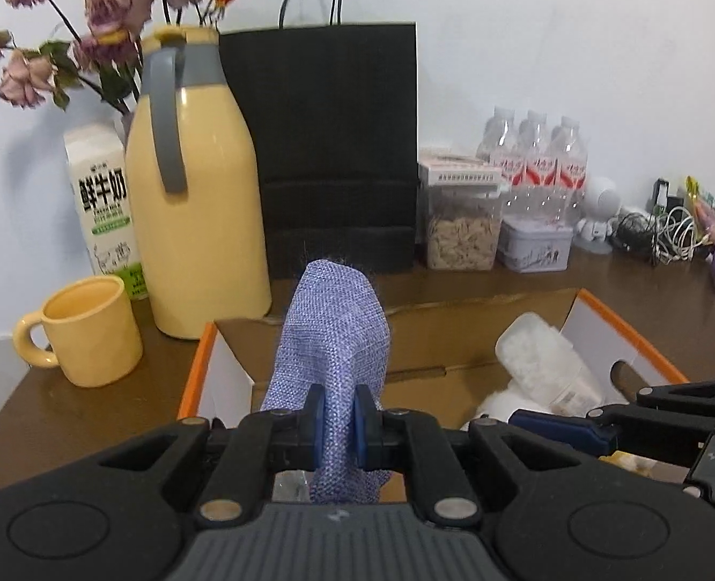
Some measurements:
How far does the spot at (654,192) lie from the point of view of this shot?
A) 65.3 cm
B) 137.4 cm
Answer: A
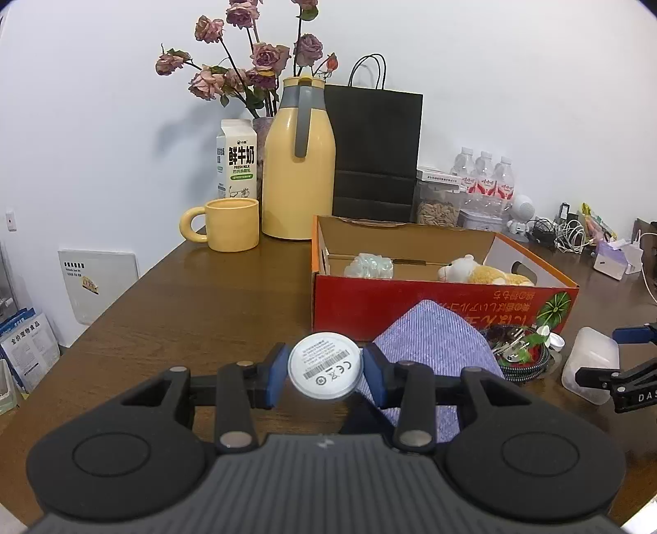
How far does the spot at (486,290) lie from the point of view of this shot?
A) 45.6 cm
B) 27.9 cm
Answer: B
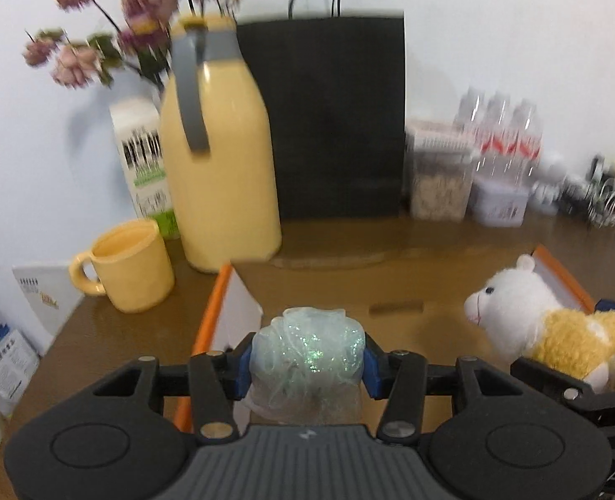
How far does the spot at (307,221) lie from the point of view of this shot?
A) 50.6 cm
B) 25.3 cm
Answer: A
